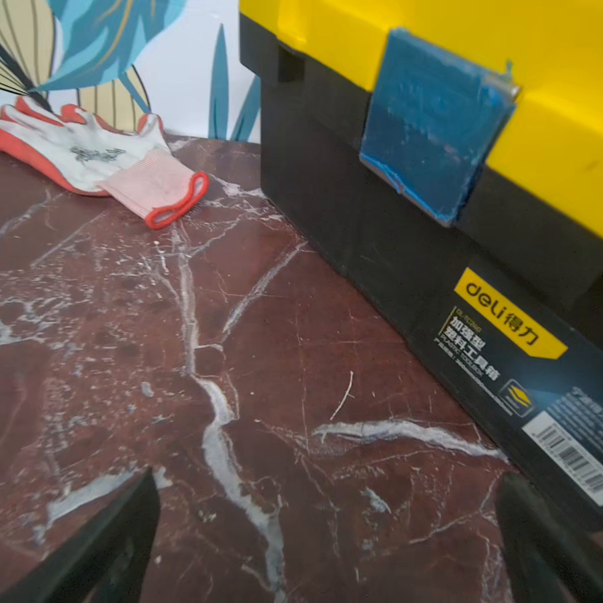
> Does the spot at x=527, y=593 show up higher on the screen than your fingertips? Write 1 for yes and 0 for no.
0.
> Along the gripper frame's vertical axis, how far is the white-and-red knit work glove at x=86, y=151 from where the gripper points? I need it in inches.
2.4 inches up.
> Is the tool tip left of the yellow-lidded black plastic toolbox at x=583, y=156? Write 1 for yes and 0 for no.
1
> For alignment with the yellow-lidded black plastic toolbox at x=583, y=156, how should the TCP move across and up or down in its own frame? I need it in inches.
3.2 inches right, 3.0 inches up.
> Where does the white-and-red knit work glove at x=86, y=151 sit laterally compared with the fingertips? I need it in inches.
8.6 inches left.
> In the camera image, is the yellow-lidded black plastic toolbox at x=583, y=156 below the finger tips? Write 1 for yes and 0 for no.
0.
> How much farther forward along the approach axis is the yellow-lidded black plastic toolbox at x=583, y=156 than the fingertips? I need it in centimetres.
5.4 centimetres.
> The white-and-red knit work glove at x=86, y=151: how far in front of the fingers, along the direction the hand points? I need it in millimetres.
261 millimetres.
